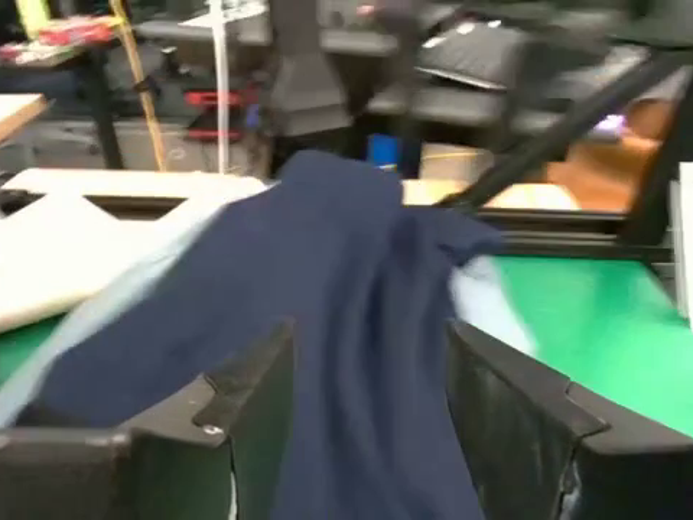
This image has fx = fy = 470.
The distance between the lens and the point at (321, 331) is 21.9 centimeters.
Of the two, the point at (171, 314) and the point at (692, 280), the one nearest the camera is the point at (171, 314).
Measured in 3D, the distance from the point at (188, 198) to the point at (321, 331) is 35.7 centimeters.
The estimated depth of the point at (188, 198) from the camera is 51.8 centimeters.
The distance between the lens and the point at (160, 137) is 215.7 centimeters.
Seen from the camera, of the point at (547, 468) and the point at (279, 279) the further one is the point at (279, 279).
